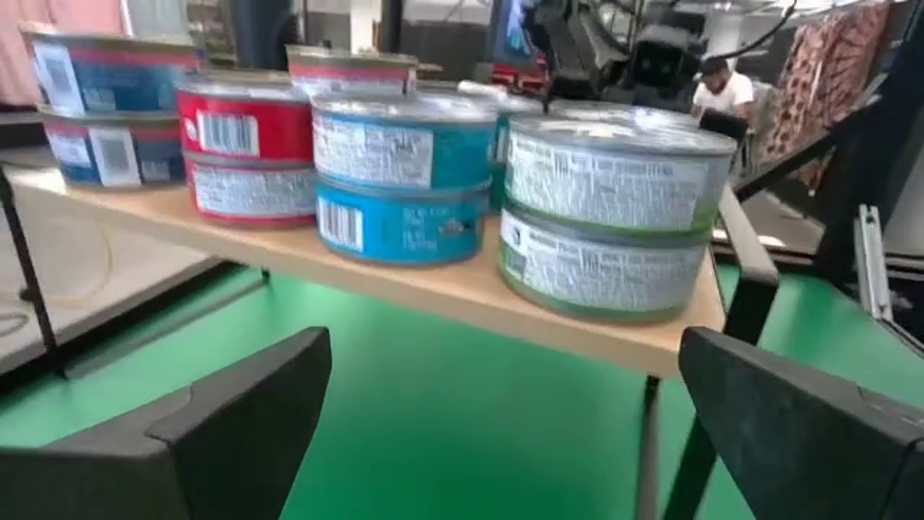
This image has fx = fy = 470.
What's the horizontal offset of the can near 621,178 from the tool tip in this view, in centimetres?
right by 4.1
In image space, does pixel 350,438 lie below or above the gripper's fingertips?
Below
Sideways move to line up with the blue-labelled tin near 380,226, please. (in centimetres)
left by 4.7
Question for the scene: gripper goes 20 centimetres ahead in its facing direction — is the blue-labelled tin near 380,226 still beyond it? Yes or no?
No
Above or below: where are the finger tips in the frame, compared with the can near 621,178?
Below
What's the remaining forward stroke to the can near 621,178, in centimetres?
5.8
